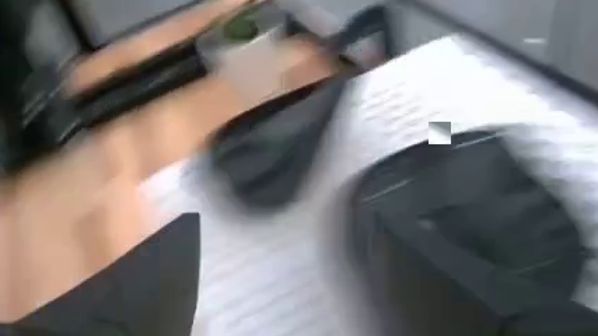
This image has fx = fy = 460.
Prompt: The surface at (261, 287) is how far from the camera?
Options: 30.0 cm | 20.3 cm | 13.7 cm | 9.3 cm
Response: 20.3 cm

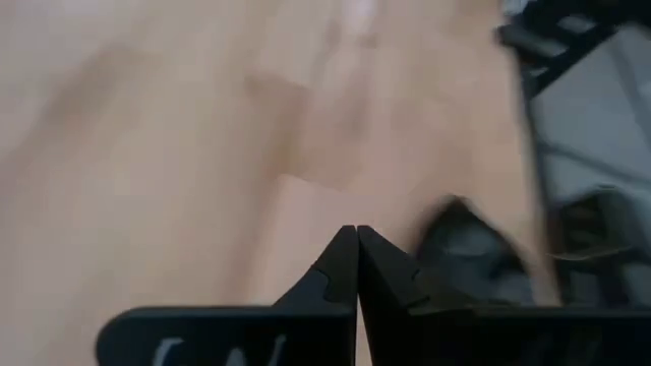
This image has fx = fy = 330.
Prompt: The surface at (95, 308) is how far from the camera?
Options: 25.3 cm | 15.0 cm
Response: 15.0 cm

